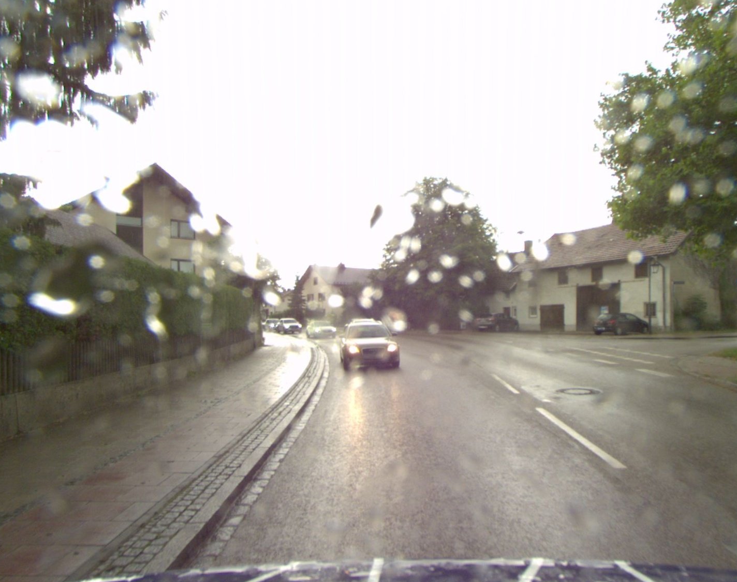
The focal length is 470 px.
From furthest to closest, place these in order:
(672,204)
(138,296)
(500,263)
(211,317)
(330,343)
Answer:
1. (500,263)
2. (330,343)
3. (211,317)
4. (672,204)
5. (138,296)

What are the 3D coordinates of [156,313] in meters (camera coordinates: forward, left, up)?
(9.88, 4.39, -0.49)

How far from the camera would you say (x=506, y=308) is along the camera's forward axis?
43514 millimetres

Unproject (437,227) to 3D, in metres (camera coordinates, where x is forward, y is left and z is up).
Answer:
(41.93, -6.10, 5.46)

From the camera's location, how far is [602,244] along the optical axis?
121 feet

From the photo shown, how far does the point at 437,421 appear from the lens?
24.2 ft

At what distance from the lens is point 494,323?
3785cm

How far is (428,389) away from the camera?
1064cm

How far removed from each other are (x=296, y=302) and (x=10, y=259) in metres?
73.8

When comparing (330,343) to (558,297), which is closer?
(330,343)

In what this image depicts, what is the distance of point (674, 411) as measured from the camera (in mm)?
7214

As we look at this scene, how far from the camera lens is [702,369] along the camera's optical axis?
39.5 feet

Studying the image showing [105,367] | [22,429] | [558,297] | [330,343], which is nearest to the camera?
[22,429]

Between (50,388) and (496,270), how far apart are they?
45.1m

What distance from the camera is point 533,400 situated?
8612 millimetres

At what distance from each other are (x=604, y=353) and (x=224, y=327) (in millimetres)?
13818

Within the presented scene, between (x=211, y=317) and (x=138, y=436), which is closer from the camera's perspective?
(x=138, y=436)

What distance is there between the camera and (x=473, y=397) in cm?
918

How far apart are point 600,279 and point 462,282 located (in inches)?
469

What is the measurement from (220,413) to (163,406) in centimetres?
125

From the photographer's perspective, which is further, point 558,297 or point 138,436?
point 558,297

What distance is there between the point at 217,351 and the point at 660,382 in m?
12.0

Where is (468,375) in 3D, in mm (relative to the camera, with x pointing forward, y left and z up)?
(12415, -2692, -2287)
